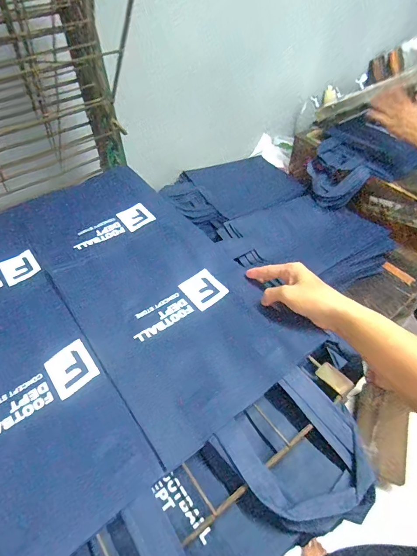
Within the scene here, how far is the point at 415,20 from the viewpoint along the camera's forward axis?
134.8cm

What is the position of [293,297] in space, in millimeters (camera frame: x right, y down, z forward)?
(106, 24, 438)

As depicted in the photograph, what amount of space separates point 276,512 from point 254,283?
288 mm

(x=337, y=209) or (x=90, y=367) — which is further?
(x=337, y=209)

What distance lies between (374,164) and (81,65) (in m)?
0.819

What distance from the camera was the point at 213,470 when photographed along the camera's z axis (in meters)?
0.386

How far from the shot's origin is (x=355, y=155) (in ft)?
3.440

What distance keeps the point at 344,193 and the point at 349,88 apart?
0.570 m

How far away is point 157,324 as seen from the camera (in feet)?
1.577

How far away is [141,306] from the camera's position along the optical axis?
0.501 m

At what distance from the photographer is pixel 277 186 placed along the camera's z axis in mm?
1142

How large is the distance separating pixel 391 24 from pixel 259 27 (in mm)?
494

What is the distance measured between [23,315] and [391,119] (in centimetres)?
96.2

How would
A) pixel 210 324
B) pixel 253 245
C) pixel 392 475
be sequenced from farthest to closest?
1. pixel 392 475
2. pixel 253 245
3. pixel 210 324

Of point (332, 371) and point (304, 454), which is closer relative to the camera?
point (304, 454)

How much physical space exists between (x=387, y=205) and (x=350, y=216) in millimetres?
111

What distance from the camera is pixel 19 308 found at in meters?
0.502

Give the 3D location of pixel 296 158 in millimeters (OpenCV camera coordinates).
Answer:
(307, -417, 1213)

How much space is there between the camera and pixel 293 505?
345 mm

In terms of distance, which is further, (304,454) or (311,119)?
(311,119)

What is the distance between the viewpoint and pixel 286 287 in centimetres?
44.2

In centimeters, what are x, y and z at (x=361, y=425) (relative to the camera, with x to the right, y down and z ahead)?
(58.2, 55.9, 132.2)

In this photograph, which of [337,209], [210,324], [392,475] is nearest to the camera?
[210,324]
